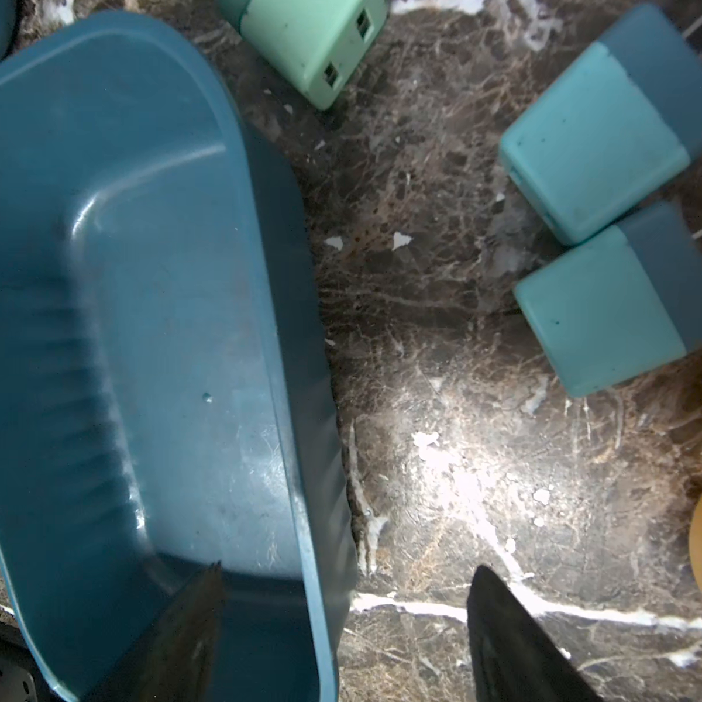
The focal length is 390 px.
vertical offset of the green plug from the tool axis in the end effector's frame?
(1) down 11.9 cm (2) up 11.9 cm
(2) up 11.9 cm
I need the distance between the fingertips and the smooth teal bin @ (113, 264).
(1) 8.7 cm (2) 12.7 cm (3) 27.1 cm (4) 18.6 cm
(4) 18.6 cm
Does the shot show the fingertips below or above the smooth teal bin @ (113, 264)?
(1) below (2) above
(1) below
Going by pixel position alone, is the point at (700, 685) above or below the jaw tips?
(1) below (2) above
(1) below
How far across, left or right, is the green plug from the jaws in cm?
Left 1.1 cm
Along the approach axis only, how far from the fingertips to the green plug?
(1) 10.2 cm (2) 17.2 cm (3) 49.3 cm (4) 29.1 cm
(1) 10.2 cm
